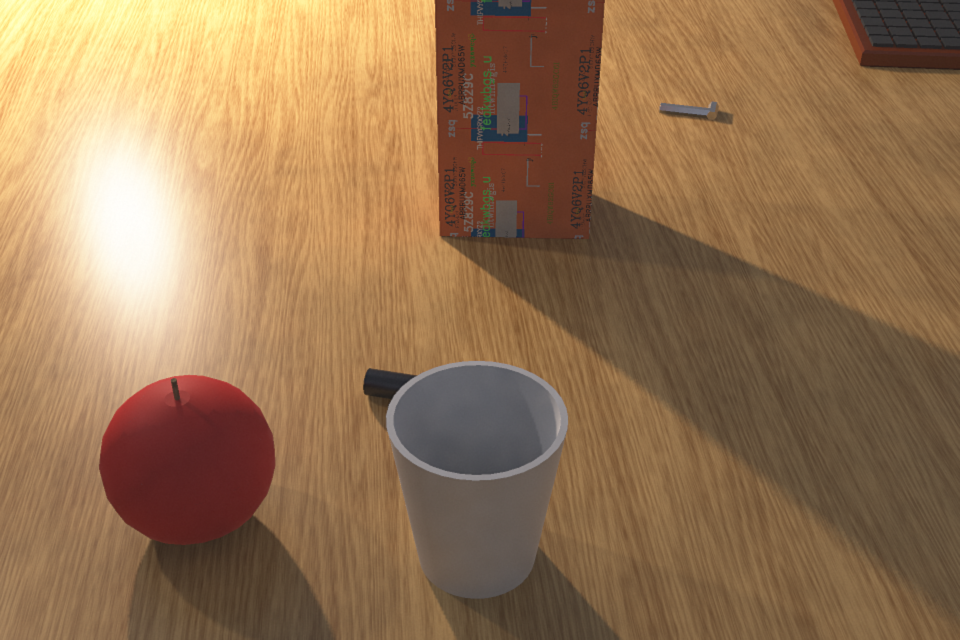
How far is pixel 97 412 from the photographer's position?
611 millimetres

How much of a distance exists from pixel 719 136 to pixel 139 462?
51.8 cm

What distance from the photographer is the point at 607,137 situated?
0.858m

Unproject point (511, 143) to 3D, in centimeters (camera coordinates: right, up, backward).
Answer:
(1.9, 10.5, -70.8)

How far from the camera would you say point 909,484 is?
56.9cm

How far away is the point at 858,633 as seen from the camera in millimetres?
497

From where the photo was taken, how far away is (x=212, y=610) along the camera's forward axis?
50.6cm

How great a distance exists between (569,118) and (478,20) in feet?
0.262

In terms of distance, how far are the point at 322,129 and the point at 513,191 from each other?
20.4cm

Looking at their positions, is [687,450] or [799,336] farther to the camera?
[799,336]

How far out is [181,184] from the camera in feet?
2.629

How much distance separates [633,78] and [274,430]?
1.561ft

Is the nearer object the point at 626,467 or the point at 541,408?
the point at 541,408

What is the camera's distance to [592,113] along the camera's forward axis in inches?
27.35

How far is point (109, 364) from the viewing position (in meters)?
0.643

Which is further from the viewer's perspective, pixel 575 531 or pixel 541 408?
pixel 575 531

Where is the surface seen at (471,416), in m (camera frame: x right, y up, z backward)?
(-0.004, -0.043, -0.525)
